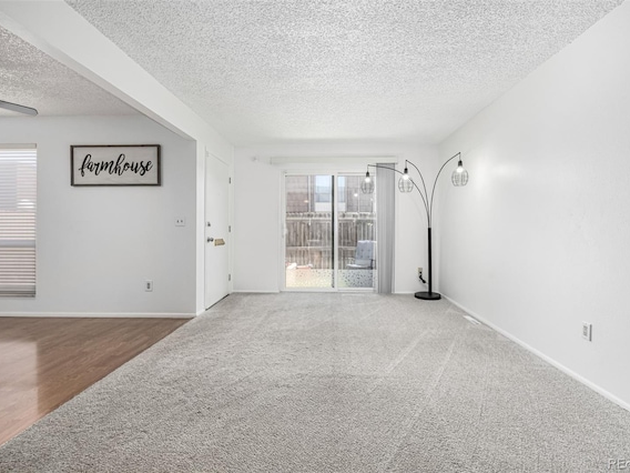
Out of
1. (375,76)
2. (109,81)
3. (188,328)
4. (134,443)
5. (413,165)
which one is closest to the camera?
(134,443)

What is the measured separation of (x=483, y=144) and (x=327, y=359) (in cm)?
292

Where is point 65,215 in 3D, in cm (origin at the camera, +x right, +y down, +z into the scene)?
(-302, -25, 436)

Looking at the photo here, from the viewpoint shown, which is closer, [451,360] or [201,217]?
[451,360]

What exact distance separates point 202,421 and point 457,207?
13.2 feet

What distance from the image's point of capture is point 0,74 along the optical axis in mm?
3257

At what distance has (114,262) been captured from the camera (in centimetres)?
433

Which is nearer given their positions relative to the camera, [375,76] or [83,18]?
[83,18]

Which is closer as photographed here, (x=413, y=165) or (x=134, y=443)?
(x=134, y=443)

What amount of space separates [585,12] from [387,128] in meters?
2.63

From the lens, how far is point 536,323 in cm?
287

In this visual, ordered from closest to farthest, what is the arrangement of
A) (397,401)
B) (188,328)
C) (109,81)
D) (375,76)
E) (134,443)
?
(134,443)
(397,401)
(109,81)
(375,76)
(188,328)

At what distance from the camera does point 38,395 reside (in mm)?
2263

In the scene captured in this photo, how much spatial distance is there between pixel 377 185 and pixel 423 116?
1602mm

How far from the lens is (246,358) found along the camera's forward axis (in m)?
2.82

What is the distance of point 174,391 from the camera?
7.39 ft

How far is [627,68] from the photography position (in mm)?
1970

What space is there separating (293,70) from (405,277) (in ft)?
12.2

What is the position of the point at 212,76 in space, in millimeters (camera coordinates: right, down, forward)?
(-906, -1420, 3141)

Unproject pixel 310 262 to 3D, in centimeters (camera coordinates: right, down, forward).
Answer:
(-8, 43, 580)

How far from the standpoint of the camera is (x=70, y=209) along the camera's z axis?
14.3ft

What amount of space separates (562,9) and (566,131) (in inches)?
31.8

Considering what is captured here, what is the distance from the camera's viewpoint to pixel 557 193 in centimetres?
261
